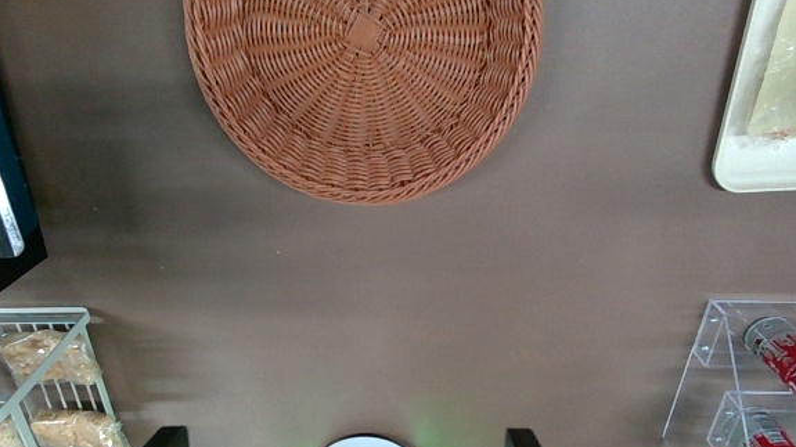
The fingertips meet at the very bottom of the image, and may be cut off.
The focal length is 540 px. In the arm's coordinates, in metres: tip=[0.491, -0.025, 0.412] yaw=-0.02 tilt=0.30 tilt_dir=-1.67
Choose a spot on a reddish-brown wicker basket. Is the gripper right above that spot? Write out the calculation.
Reddish-brown wicker basket: at (364, 56)
Going straight down, the gripper lands at: (384, 135)
Gap right in the picture ≈ -0.016 m
Gap up in the picture ≈ 0.074 m
Picture right, in the arm's axes = (cos(yaw), sin(yaw)) = (cos(-0.02), sin(-0.02)) = (1.000, -0.020)
Picture up, in the arm's axes = (-sin(yaw), cos(yaw)) = (0.020, 1.000)
Move = gap right × picture right + gap up × picture up = -0.016 × (1.000, -0.020) + 0.074 × (0.020, 1.000) = (-0.015, 0.074) m
New position = tip + move = (0.491, -0.025) + (-0.015, 0.074) = (0.476, 0.049) m
Length of the move = √((-0.015)² + 0.074²) = 0.076 m
Lined up (within 0.02 m)? 0.076 ≥ 0.02, so no
